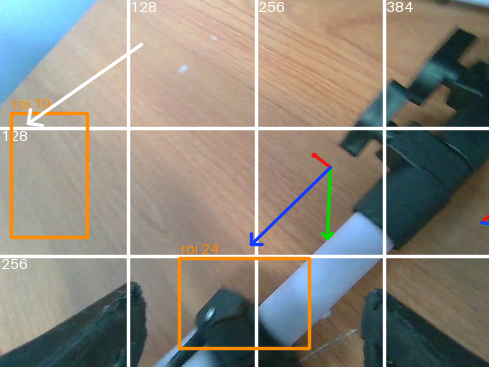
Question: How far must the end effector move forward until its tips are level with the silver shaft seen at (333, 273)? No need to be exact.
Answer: ~1 inch

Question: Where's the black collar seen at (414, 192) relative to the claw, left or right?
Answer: Right

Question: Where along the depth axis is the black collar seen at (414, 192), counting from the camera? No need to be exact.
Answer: ~5 inches

